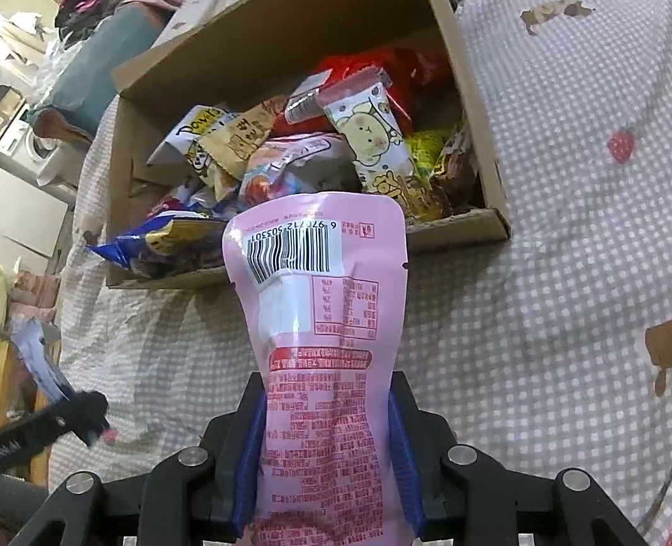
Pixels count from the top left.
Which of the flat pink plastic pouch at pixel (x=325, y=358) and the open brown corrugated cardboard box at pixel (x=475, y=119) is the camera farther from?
The open brown corrugated cardboard box
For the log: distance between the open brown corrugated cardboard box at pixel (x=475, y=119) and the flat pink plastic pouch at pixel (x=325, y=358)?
About 123mm
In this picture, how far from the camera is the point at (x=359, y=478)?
About 89mm
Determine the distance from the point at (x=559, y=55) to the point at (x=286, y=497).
About 323mm
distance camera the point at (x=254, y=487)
About 78mm
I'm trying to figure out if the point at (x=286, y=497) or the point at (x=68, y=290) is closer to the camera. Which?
The point at (x=286, y=497)
